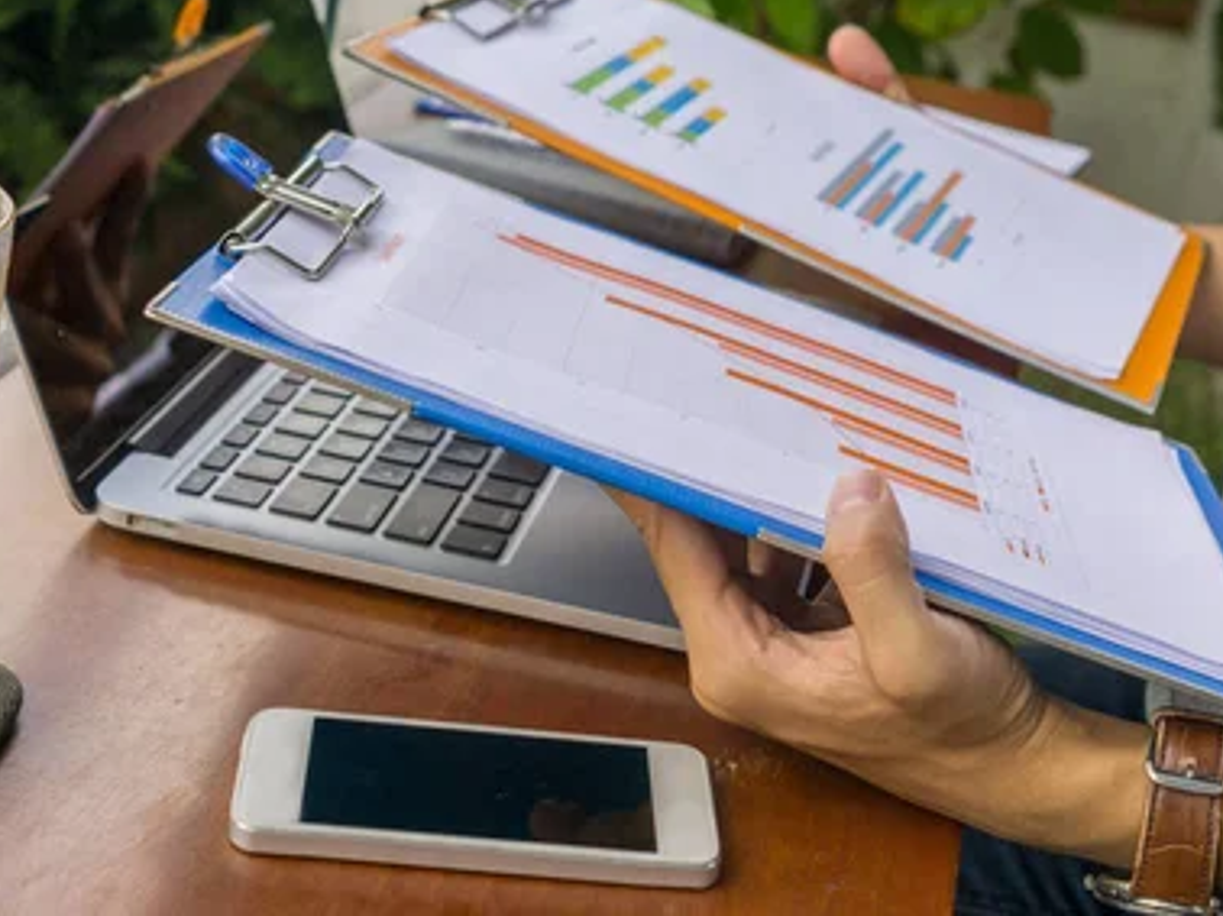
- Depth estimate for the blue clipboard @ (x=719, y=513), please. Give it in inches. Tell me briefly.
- Around 27.8 inches.
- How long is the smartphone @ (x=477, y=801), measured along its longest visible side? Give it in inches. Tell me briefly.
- It comes to about 4.5 inches.
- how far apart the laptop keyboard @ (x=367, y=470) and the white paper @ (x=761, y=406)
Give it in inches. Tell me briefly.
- I get 5.1 inches.
